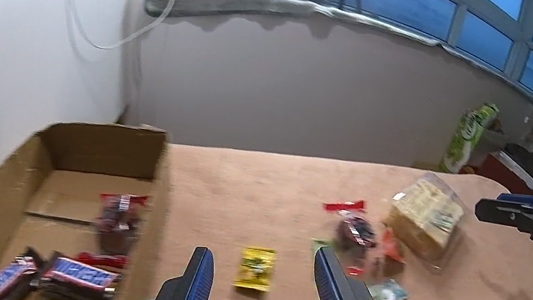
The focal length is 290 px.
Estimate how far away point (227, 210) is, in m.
0.288
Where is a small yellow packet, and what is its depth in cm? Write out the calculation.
Position in the image: (255, 267)
Edge pixels: (239, 264), (272, 274)
Size in the image = sqrt((272 - 239)**2 + (274 - 264)**2) = 34 px
Actual size ~ 2.9 cm
Depth = focal length * actual size / size in the image = 290 * 2.9 / 34 = 24.7 cm
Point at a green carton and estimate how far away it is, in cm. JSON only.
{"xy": [474, 132], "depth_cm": 79.2}
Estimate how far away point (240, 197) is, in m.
0.306
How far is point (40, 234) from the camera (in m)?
0.209
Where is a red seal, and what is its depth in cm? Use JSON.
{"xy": [356, 230], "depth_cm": 25.8}
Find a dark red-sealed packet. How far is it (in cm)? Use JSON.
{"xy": [118, 221], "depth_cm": 20.3}
